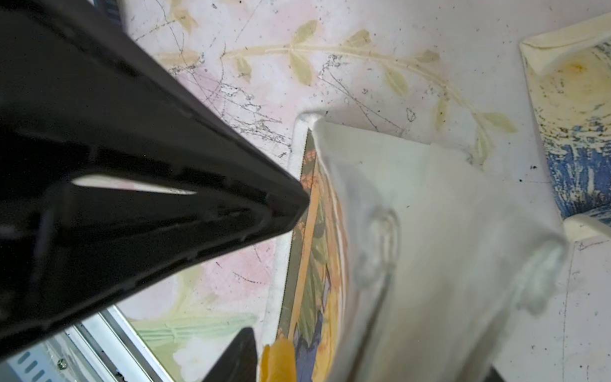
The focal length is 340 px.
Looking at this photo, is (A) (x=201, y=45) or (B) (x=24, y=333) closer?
(B) (x=24, y=333)

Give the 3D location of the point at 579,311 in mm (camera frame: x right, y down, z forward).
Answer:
(224, 91, 259)

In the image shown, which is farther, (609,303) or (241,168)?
(609,303)

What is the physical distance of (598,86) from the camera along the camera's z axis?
0.657 feet

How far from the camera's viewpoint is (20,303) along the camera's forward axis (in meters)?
0.076

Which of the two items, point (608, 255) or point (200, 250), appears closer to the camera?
point (200, 250)

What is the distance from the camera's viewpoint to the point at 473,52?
0.786ft

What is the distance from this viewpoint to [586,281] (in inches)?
9.96

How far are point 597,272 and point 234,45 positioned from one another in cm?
34.3

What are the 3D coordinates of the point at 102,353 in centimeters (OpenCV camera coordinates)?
(-19.1, 14.2, 36.6)

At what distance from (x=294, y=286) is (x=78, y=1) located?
0.264 meters

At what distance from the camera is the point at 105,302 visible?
0.088m

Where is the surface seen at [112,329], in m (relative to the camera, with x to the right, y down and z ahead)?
(-0.179, 0.120, 0.359)

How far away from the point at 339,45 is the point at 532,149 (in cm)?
17.2

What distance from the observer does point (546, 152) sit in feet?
0.756

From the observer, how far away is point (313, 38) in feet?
0.871

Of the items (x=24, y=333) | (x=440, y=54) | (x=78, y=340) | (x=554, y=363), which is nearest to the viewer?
(x=24, y=333)

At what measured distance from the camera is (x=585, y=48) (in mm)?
164

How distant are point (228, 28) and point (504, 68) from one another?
0.227 m

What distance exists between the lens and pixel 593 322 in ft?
0.846

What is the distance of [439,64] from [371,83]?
55 mm

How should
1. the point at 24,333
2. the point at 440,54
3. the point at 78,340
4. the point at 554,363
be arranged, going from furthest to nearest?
the point at 78,340
the point at 554,363
the point at 440,54
the point at 24,333

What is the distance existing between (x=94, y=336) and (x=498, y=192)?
0.392 metres
